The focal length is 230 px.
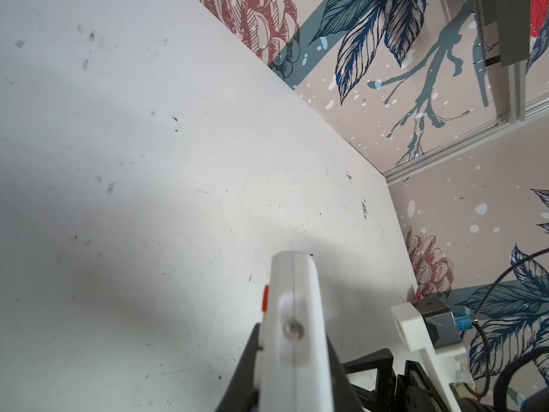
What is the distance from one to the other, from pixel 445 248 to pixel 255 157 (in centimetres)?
72.5

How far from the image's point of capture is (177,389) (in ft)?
0.61

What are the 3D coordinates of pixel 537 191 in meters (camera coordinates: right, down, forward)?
(0.729, -0.038, 0.600)

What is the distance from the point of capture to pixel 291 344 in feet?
0.21

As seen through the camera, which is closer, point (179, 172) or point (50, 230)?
point (50, 230)

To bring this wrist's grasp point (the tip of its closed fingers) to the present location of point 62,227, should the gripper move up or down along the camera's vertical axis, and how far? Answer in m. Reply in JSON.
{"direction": "up", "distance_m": 0.035}

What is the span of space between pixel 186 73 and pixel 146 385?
0.32 meters

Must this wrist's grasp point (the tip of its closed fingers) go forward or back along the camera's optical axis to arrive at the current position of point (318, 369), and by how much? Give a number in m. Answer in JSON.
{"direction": "back", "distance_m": 0.036}

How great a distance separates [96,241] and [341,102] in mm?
625

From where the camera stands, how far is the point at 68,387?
0.15 metres

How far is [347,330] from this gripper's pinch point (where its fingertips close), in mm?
322

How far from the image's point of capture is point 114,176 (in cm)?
20.7

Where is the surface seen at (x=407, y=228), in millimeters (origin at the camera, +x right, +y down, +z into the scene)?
(493, 77, 832)

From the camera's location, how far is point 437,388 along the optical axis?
0.22m

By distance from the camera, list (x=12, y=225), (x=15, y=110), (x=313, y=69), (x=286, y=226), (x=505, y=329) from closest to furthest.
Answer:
(x=12, y=225) → (x=15, y=110) → (x=286, y=226) → (x=313, y=69) → (x=505, y=329)

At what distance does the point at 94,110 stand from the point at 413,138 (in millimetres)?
854

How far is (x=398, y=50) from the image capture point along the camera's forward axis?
52.1 cm

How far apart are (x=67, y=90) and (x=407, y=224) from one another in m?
0.93

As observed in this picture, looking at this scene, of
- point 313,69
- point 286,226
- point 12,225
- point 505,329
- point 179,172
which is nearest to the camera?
point 12,225

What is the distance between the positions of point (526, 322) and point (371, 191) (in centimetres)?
48.9

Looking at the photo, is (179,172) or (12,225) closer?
(12,225)

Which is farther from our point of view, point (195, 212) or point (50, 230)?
point (195, 212)

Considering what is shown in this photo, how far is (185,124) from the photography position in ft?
0.92

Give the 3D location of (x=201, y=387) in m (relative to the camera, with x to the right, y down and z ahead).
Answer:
(-0.060, 0.140, 0.198)

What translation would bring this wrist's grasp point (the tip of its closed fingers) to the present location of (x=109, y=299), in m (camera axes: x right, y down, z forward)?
(-0.123, 0.014, 0.082)

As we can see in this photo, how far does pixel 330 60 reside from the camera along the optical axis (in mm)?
533

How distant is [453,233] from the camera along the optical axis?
722mm
